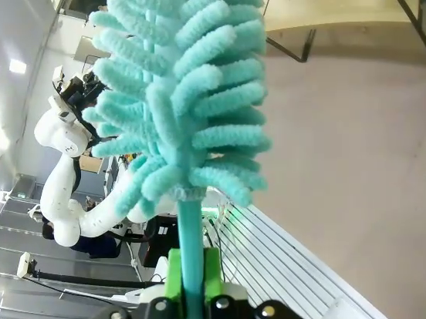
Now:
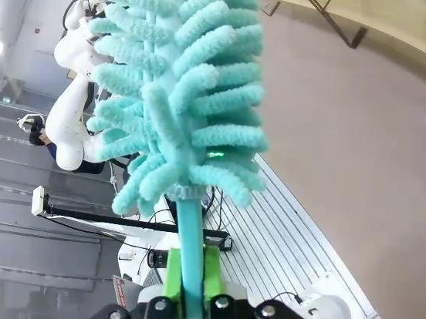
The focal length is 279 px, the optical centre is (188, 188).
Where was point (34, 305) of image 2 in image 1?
out of view
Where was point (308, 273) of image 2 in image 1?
[317, 306]
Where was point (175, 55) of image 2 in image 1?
moved
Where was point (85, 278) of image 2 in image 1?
out of view
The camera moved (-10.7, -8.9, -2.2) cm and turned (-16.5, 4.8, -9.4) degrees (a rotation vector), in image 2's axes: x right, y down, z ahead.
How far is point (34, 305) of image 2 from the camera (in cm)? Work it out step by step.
Match in image 1: out of view, so can't triangulate
Depth by eye ≈ 283.4 cm
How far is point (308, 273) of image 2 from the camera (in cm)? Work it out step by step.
Match in image 1: (317, 306)
Lens distortion: too large to triangulate
Depth by eye ≈ 72.0 cm
